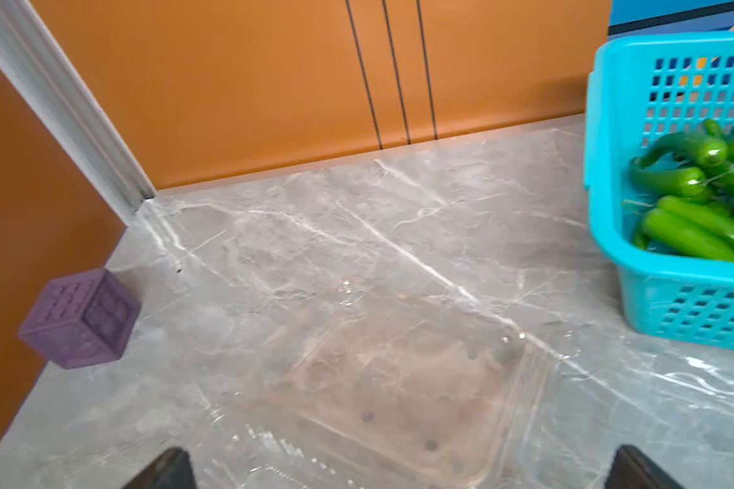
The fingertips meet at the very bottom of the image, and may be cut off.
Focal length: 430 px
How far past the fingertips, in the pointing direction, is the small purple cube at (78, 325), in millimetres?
213 mm
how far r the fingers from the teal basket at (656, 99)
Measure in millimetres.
413 mm
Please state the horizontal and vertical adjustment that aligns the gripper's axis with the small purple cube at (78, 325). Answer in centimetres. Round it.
left: 26 cm and down: 13 cm
